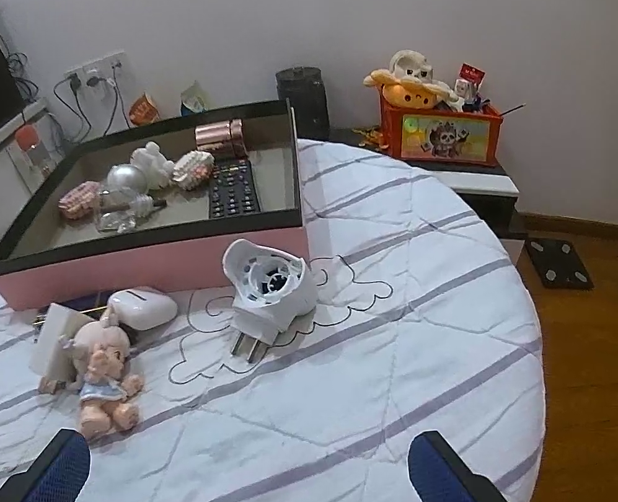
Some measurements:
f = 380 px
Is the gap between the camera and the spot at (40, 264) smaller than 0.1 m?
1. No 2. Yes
1
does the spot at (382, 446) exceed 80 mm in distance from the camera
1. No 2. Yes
2
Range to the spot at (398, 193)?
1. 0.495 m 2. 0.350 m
2
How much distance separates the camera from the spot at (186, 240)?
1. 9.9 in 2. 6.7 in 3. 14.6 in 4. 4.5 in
1
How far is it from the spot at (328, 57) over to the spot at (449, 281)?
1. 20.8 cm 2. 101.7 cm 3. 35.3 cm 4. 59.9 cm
2
